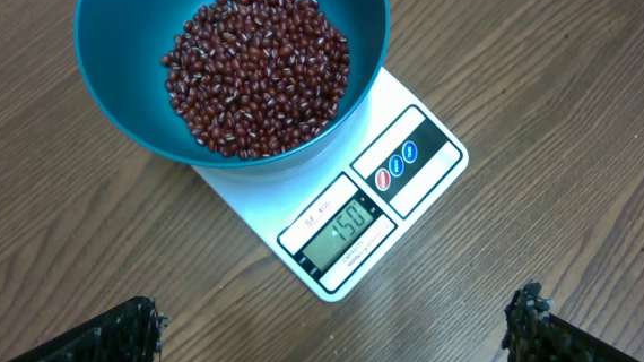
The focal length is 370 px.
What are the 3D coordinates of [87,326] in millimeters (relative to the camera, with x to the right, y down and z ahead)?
(-49, 30, 77)

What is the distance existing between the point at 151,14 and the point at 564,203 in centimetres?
32.5

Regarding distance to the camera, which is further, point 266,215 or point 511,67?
point 511,67

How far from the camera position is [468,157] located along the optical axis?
28.4 cm

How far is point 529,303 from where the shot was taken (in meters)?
0.087

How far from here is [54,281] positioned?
10.77 inches

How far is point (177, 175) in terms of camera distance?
28.7 cm

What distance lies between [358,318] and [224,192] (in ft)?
0.430

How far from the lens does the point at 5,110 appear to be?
30.3cm

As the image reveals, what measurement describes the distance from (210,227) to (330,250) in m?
0.093

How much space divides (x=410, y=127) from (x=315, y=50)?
8.7cm

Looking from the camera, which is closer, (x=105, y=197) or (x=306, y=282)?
(x=306, y=282)

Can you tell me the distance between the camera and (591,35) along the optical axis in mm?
302

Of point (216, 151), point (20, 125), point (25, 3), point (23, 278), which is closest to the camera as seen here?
point (216, 151)

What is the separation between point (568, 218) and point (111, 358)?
303 millimetres

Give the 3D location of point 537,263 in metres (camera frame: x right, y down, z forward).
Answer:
(0.161, 0.061, 0.265)

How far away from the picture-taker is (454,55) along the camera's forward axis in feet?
0.989

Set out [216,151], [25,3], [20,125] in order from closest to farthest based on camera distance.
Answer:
[216,151]
[20,125]
[25,3]

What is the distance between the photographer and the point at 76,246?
0.278 metres

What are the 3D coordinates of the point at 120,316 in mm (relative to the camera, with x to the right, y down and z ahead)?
(-45, 30, 83)

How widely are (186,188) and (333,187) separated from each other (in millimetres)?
115

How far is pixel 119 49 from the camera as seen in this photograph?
225 millimetres

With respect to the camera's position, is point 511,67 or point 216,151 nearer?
point 216,151
